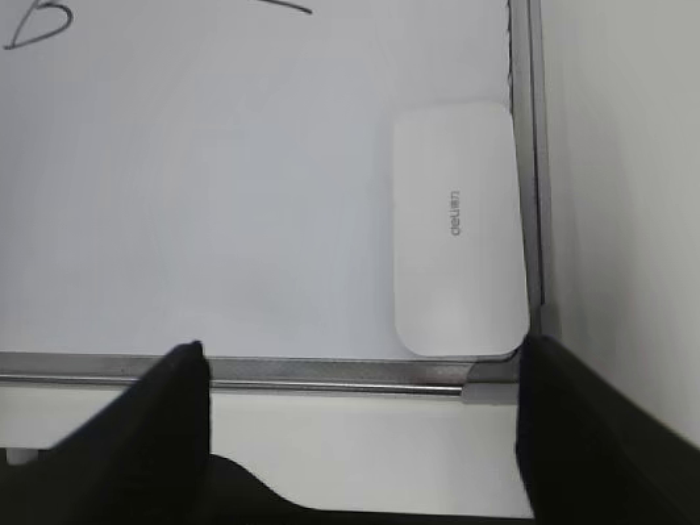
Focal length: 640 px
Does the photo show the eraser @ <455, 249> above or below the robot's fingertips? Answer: above
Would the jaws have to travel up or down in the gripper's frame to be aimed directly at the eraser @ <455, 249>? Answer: down
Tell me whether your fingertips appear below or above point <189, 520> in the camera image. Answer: above
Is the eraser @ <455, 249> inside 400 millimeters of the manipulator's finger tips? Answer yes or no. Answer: yes
